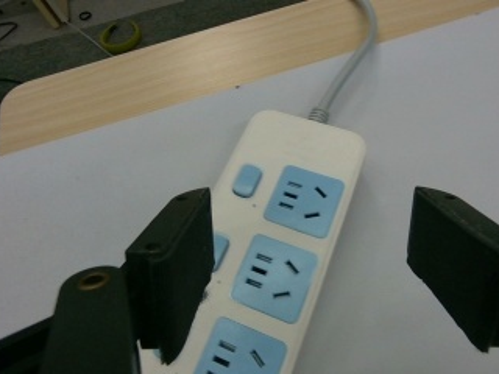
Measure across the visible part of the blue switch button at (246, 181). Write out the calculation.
Real span ≈ 1.8 cm
Endpoints: (240, 195), (255, 165)
Apparent span = √((255 − 240)² + (195 − 165)²) = 34 px
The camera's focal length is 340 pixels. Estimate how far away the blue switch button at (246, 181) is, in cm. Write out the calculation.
Distance from the camera = focal length × real span ÷ apparent span = 340 × 1.8 ÷ 34 = 18.0 cm
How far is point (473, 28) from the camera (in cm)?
26.4
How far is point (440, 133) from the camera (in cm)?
22.3
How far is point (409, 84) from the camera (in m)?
0.242
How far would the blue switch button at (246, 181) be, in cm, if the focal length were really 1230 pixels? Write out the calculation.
Distance from the camera = focal length × real span ÷ apparent span = 1230 × 1.8 ÷ 34 = 65.1 cm
